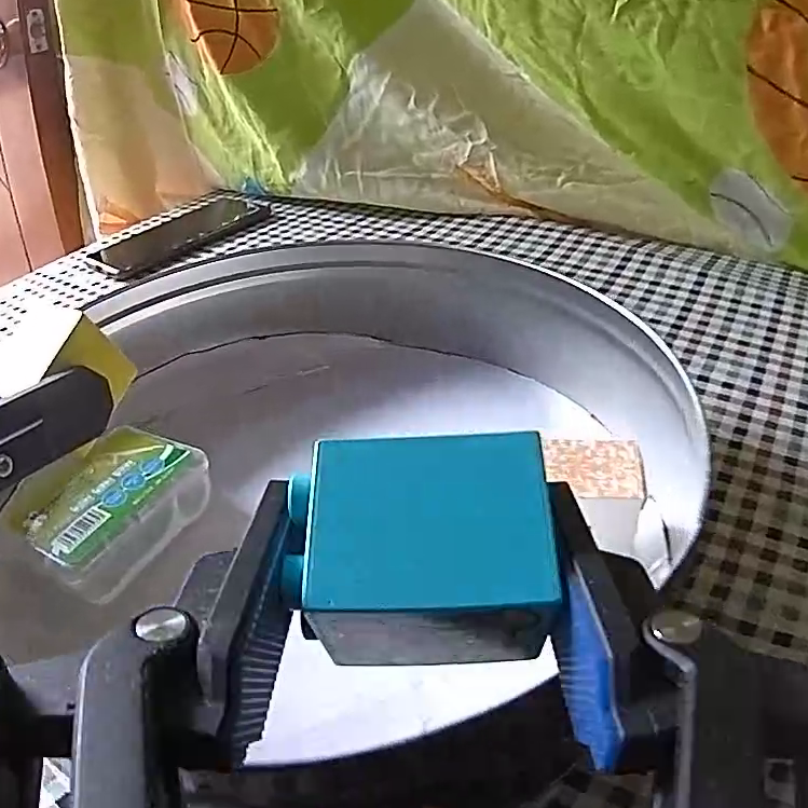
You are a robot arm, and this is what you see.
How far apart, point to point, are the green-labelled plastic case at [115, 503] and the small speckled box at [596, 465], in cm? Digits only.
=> 16.5
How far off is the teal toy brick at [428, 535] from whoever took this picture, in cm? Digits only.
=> 9.6
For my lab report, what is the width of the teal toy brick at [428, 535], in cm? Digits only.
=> 3.8
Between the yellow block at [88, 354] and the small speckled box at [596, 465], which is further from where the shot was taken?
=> small speckled box
